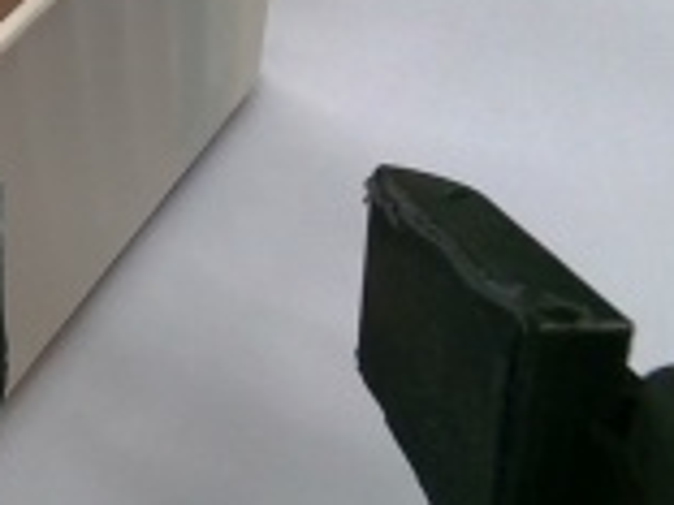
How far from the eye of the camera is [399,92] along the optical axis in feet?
0.83

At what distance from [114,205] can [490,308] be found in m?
0.12

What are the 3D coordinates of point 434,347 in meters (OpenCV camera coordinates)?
(0.008, 0.008, 0.091)

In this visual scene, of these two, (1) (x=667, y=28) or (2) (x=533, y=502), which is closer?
(2) (x=533, y=502)

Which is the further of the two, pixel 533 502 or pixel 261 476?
pixel 261 476

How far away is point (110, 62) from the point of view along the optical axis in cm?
15.9

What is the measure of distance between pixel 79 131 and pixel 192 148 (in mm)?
63

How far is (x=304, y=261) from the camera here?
21.8cm

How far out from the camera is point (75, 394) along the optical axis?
191 millimetres

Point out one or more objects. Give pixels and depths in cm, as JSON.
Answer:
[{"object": "bin", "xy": [153, 19], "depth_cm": 16.8}]

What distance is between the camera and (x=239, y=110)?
9.69 inches

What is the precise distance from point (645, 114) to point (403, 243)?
0.18 m

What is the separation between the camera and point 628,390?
0.260ft

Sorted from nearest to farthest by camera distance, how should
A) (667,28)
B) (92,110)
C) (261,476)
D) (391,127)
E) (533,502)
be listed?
(533,502)
(92,110)
(261,476)
(391,127)
(667,28)

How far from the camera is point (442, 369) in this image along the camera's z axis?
89mm

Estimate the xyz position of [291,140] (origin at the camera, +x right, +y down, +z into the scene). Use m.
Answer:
(-0.012, -0.028, 0.241)

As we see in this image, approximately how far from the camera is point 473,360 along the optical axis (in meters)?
0.08
